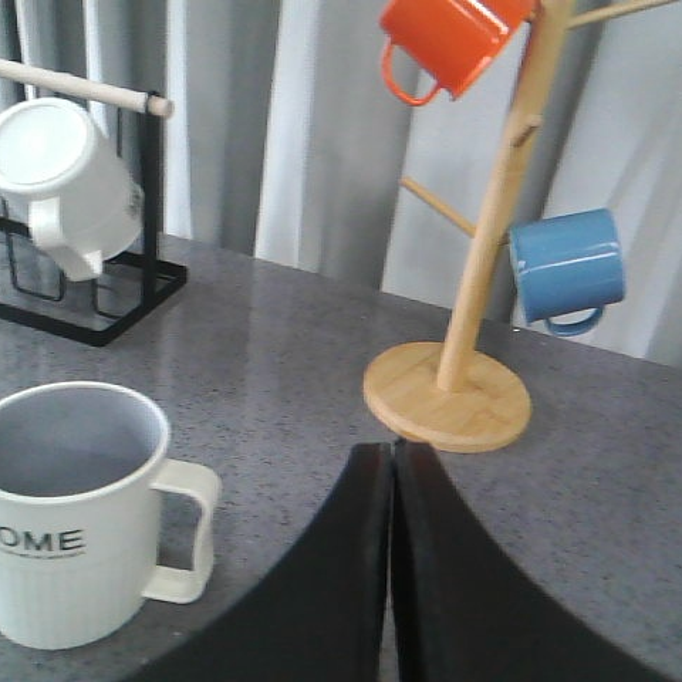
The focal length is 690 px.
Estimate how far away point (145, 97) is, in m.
0.50
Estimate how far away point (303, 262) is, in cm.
70.3
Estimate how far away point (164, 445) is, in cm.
30.9
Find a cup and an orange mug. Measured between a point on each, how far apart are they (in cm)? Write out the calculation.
Cup: pixel (64, 468), depth: about 34.7 cm
Orange mug: pixel (453, 36), depth: about 40.5 cm
Gap in the image plane: about 30.9 cm
Depth gap = 40.5 - 34.7 = 5.8 cm
Straight-line distance = sqrt(gap in the image plane^2 + depth gap^2) = sqrt(30.9^2 + 5.8^2) = 31.4 cm
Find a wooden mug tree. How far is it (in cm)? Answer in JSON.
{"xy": [444, 394], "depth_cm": 52.7}
